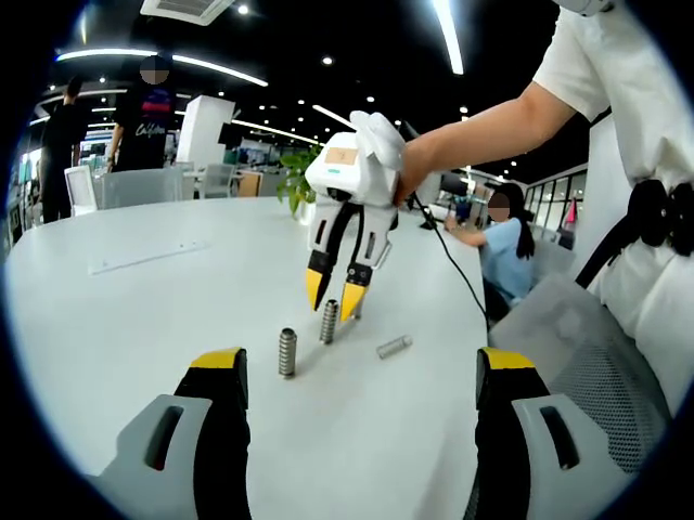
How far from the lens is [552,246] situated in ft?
3.660

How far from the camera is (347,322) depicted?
318 mm

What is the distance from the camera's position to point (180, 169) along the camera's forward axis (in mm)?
814

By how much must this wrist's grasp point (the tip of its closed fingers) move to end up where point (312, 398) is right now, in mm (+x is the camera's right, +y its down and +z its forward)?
(-44, 78, 68)

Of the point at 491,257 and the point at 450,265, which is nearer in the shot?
the point at 450,265

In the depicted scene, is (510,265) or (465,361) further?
(510,265)

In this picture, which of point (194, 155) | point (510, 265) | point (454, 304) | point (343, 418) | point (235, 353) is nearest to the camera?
point (235, 353)

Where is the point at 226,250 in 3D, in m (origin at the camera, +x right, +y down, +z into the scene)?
(-0.285, -0.007, 0.448)

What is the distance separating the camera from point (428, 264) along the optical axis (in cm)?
65.0

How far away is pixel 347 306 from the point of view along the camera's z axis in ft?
0.799

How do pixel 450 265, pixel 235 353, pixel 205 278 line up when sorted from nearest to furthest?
pixel 235 353, pixel 205 278, pixel 450 265

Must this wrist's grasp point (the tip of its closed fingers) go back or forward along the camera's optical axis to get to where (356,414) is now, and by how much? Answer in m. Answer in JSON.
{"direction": "forward", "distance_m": 0.059}

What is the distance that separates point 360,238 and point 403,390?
17.1cm

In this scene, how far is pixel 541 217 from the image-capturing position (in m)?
3.925

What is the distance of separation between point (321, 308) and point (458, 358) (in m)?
0.214

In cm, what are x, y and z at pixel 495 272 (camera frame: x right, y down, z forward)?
(77.5, 10.2, 110.4)

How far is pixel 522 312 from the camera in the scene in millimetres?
290

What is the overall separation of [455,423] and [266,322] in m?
0.256

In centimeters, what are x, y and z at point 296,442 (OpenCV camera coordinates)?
(-4.8, 15.2, 13.4)

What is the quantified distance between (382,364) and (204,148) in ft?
19.616

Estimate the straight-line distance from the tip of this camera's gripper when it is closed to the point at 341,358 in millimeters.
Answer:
146

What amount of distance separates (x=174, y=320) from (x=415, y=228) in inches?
46.95

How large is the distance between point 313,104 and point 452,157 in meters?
5.730

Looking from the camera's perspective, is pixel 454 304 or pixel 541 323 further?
pixel 454 304

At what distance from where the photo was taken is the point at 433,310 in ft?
1.294

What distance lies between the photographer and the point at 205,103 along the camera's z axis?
369.8 cm

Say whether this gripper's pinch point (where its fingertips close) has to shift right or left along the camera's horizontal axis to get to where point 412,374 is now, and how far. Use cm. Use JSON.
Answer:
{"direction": "right", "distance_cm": 6.4}
